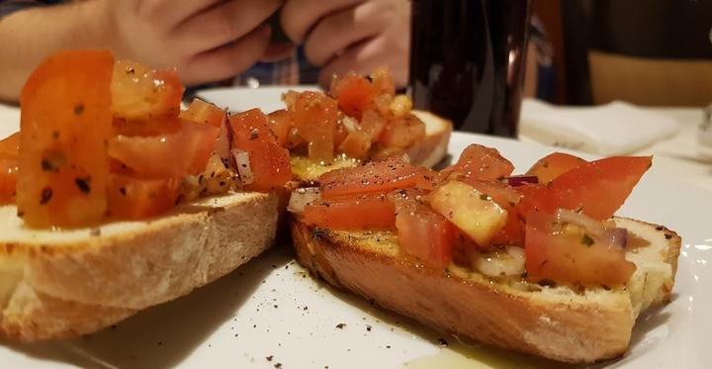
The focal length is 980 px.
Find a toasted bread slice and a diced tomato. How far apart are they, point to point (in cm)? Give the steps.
Toasted bread slice: pixel (496, 299), depth ≈ 25.3 cm
Diced tomato: pixel (66, 139), depth ≈ 24.7 cm
Offset in the image plane ≈ 11.6 cm
Depth offset = 25.3 - 24.7 = 0.6 cm
Total distance = sqrt(offset in the image plane^2 + depth offset^2) = sqrt(11.6^2 + 0.6^2) = 11.6 cm
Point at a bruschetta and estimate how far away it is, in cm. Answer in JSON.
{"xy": [494, 248], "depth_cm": 26.2}
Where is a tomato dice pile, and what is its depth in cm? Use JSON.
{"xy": [490, 212], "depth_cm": 25.7}
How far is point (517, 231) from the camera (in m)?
0.26
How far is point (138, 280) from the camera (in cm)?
25.4
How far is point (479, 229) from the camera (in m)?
0.26
